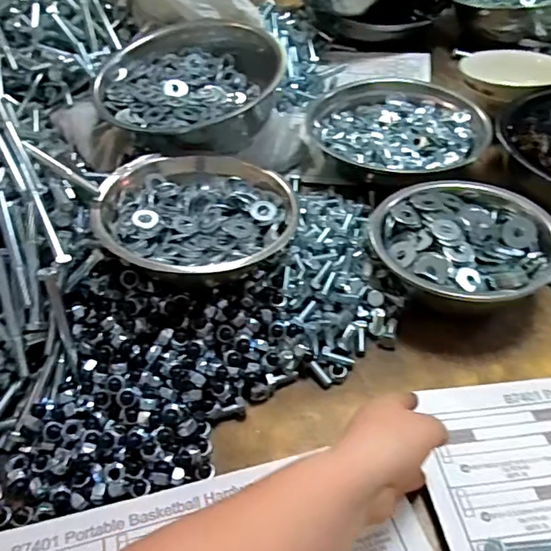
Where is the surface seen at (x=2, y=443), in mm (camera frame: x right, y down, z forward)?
(-228, 140, 421)

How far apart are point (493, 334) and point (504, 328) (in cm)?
1.3

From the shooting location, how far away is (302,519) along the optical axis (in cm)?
26.6

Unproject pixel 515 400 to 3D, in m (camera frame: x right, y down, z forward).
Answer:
(0.206, 0.108, 0.450)

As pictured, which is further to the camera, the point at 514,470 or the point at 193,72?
the point at 193,72

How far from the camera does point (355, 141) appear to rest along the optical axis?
66.1cm

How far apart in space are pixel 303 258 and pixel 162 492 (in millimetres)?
256

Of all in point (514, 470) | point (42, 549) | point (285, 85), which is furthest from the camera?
point (285, 85)

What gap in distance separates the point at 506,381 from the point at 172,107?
45.3 centimetres

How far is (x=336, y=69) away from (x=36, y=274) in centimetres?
65.0

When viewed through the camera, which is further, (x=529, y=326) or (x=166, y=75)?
(x=166, y=75)

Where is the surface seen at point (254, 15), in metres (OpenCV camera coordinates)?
(-0.027, -0.323, 0.651)

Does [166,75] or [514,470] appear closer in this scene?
[514,470]

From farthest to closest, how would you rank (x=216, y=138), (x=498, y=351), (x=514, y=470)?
(x=216, y=138), (x=498, y=351), (x=514, y=470)

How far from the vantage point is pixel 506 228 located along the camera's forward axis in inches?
20.30

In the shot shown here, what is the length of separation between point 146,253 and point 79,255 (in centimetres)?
5.6

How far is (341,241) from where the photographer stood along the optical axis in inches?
21.51

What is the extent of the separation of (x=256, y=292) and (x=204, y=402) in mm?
112

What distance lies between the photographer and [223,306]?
1.530 ft

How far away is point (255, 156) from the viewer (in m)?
0.630

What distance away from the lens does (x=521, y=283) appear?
462 mm

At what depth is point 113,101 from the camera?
0.599 metres

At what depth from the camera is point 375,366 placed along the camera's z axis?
1.580ft
